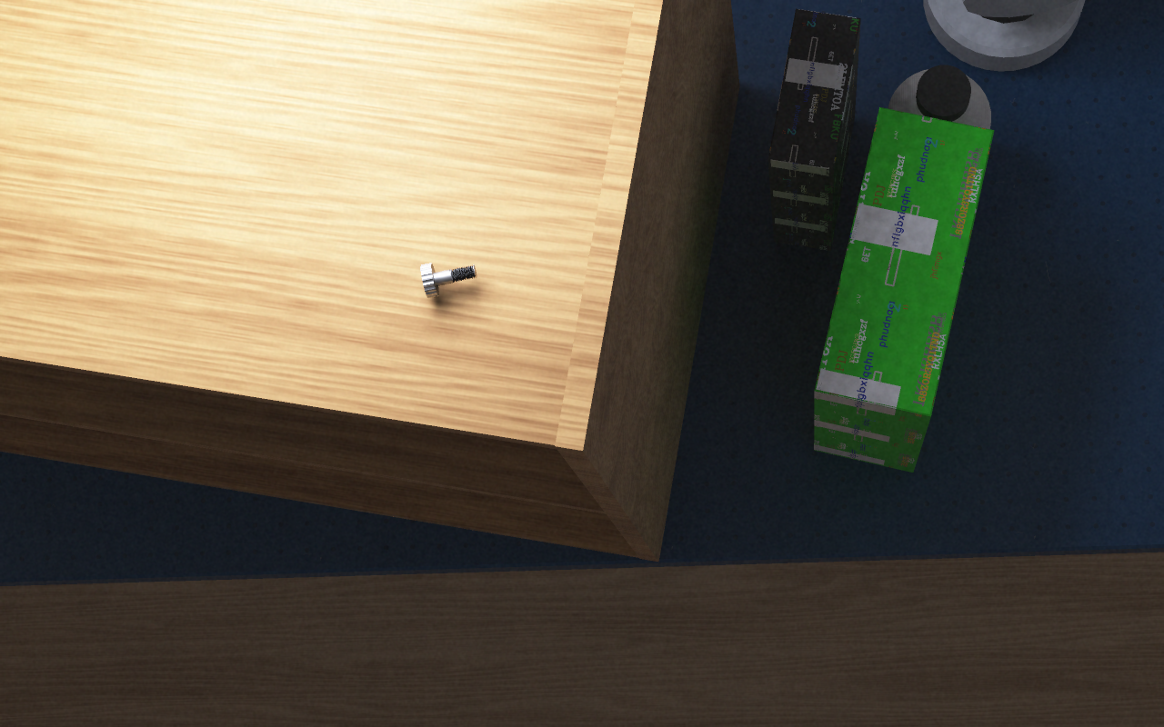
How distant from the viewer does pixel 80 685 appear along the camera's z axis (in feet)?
6.92

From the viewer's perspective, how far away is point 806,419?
1369mm

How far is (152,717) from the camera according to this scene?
6.876 ft

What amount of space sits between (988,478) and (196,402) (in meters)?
0.49

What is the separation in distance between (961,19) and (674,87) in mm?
391

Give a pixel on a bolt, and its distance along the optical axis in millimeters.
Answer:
[443, 277], 923 millimeters

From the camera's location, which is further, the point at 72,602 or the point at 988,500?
the point at 72,602

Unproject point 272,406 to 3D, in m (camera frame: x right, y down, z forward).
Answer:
(-0.164, 0.023, 1.162)

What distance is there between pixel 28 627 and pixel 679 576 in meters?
0.63

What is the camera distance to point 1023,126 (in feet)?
4.56

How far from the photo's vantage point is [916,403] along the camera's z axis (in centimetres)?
115.2

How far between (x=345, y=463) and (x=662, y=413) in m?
0.19

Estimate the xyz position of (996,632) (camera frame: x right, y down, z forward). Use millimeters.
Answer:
(382, 249, 2030)

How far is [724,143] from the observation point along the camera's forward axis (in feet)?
4.47

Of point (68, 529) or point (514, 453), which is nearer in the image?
point (514, 453)

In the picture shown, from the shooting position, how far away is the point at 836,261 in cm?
138.6

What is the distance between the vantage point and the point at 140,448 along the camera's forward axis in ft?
4.58

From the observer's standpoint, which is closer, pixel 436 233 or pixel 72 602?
pixel 436 233
